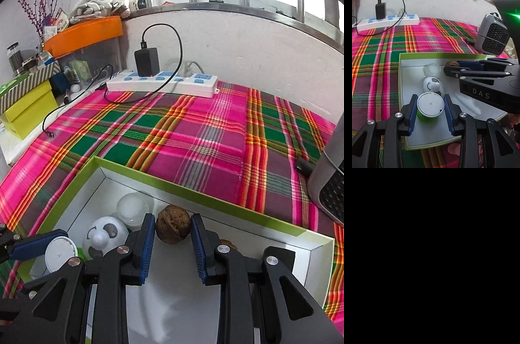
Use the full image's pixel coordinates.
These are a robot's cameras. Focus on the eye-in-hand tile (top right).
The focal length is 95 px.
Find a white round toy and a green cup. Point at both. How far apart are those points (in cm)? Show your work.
White round toy: at (431, 84), depth ≈ 13.9 cm
Green cup: at (429, 109), depth ≈ 10.3 cm
Difference across the image ≈ 2.4 cm
Depth difference = 13.9 − 10.3 = 3.6 cm
Straight-line distance = √(difference across the image² + depth difference²) = √(2.4² + 3.6²) = 4.3 cm
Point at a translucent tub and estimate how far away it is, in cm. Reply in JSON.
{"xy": [432, 69], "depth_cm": 16.5}
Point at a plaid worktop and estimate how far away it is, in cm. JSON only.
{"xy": [358, 75], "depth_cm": 15.0}
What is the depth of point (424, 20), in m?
0.38
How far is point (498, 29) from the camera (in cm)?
20.1
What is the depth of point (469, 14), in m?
0.46
